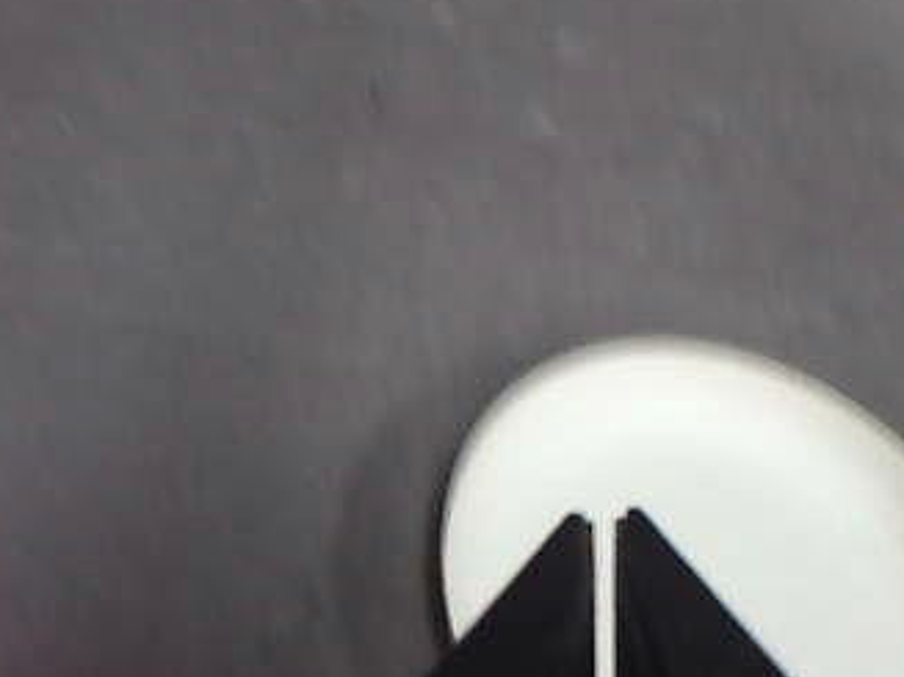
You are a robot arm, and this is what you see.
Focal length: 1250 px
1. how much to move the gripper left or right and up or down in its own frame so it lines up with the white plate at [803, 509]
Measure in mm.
Go 70 mm to the right and 178 mm down.
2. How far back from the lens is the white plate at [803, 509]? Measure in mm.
I'd say 456 mm.
